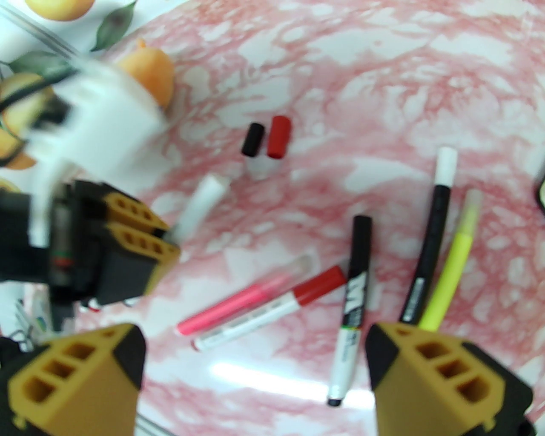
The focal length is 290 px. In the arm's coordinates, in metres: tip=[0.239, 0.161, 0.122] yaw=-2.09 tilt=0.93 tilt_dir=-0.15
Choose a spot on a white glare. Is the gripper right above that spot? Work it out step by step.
White glare: pixel (264, 374)
Where the gripper would land: (331, 324)
Error right in the picture ≈ -0.057 m
Error up in the picture ≈ -0.044 m
Picture right, in the arm's axes = (cos(yaw), sin(yaw)) = (cos(-2.09), sin(-2.09)) = (-0.496, -0.868)
Picture up, in the arm's axes = (-sin(yaw), cos(yaw)) = (0.868, -0.496)
Move = error right × picture right + error up × picture up = -0.057 × (-0.496, -0.868) + (-0.044) × (0.868, -0.496) = (-0.010, 0.071) m
New position = tip + move = (0.239, 0.161) + (-0.010, 0.071) = (0.229, 0.232) m
Distance to move = √((-0.010)² + 0.071²) = 0.072 m
Lined up (within 0.02 m)? 0.072 ≥ 0.02, so no
